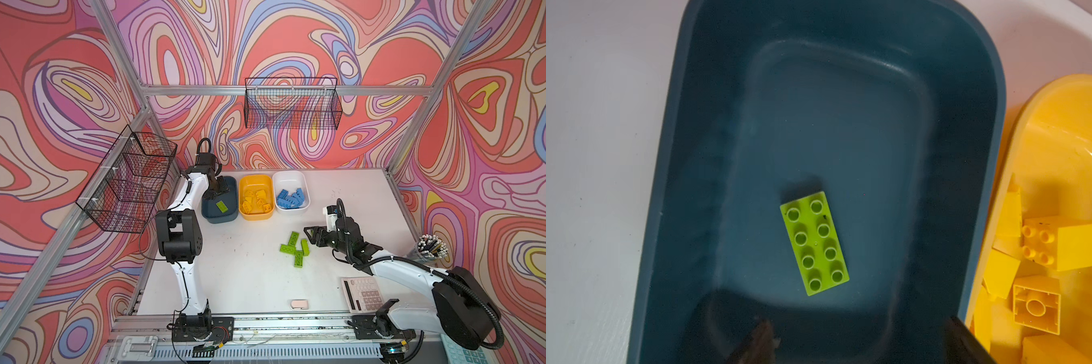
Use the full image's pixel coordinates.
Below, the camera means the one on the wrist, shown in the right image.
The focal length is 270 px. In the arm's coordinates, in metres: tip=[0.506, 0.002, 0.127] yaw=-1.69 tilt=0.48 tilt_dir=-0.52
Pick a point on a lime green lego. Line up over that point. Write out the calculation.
Lime green lego: at (814, 243)
Spot straight below the gripper: (823, 257)
Offset right in the image: about -0.006 m
Offset up in the image: about 0.009 m
Image right, in the arm's axes = (cos(yaw), sin(yaw)) = (cos(-1.69), sin(-1.69)) = (-0.119, -0.993)
Image up, in the arm's axes = (-sin(yaw), cos(yaw)) = (0.993, -0.119)
Move = offset right * image right + offset up * image up = -0.006 * (-0.119, -0.993) + 0.009 * (0.993, -0.119) = (0.010, 0.005) m
Target = tip + move = (0.506, 0.002) + (0.010, 0.005) = (0.516, 0.007) m
Distance to move = sqrt(0.010^2 + 0.005^2) = 0.011 m
Lined up to begin with (within 0.02 m)? 0.011 < 0.02, so yes
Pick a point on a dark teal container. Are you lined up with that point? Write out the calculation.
Dark teal container: at (683, 154)
Spot straight below the gripper: (823, 257)
Offset right in the image: about -0.072 m
Offset up in the image: about 0.062 m
Image right, in the arm's axes = (cos(yaw), sin(yaw)) = (cos(-1.69), sin(-1.69)) = (-0.119, -0.993)
Image up, in the arm's axes = (-sin(yaw), cos(yaw)) = (0.993, -0.119)
Move = offset right * image right + offset up * image up = -0.072 * (-0.119, -0.993) + 0.062 * (0.993, -0.119) = (0.070, 0.064) m
Target = tip + move = (0.506, 0.002) + (0.070, 0.064) = (0.576, 0.066) m
Distance to move = sqrt(0.070^2 + 0.064^2) = 0.095 m
Lined up (within 0.02 m)? 0.095 >= 0.02, so no
